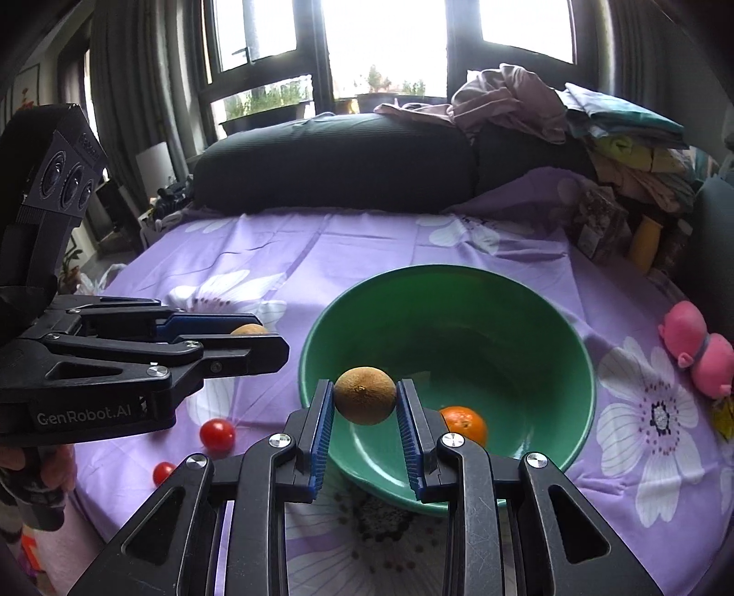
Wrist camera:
**By what amount is the spot at (409, 243) deeper than the spot at (573, 361), in cm?**
26.5cm.

**Where along the depth axis is the spot at (288, 321), counting from the camera, in cm?**
28.6cm.

**Which lies at a shorter distance from the camera: the spot at (323, 148) or the spot at (172, 515)?**
The spot at (172, 515).

